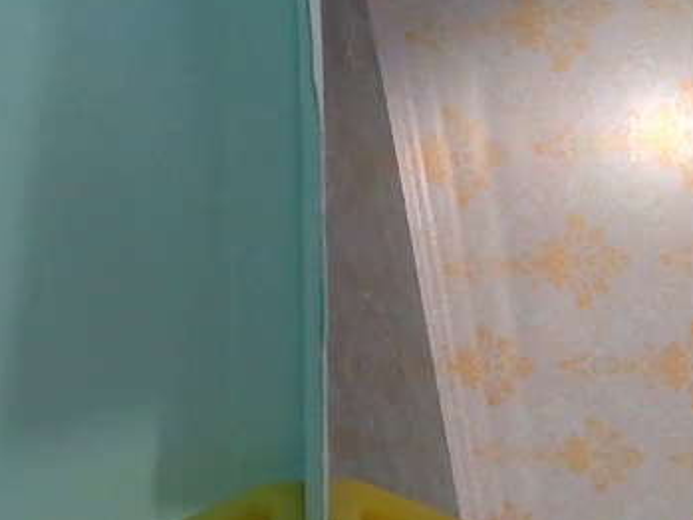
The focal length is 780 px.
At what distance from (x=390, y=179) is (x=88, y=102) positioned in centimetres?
34.6

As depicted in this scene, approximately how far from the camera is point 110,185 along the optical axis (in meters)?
0.108

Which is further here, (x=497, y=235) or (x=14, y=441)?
(x=497, y=235)

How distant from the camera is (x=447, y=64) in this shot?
42.8cm

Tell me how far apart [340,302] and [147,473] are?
26.6 cm

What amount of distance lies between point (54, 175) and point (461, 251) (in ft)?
1.275

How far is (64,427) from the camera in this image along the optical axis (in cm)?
10.2

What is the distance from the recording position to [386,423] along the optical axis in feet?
1.388

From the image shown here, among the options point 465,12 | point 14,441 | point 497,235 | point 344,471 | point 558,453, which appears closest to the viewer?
point 14,441

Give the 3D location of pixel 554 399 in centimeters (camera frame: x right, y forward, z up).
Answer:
(13.4, 50.9, -9.0)

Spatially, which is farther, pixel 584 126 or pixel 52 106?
pixel 584 126

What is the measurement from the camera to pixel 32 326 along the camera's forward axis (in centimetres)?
10.3

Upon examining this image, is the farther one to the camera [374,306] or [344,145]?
[374,306]

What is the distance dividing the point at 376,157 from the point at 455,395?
0.189 meters

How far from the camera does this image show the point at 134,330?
0.346 feet

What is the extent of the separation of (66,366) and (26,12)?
2.01 inches

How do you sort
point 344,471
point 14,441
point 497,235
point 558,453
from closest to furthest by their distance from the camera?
point 14,441 < point 344,471 < point 497,235 < point 558,453

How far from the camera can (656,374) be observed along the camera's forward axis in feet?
1.574

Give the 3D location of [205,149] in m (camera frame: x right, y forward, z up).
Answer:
(-0.020, 0.110, 0.016)

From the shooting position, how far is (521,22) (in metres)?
0.407

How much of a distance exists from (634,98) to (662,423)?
0.210 metres

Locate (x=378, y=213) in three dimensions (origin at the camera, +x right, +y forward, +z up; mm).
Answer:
(17, 422, 26)

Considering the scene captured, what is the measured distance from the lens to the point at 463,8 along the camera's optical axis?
1.351ft
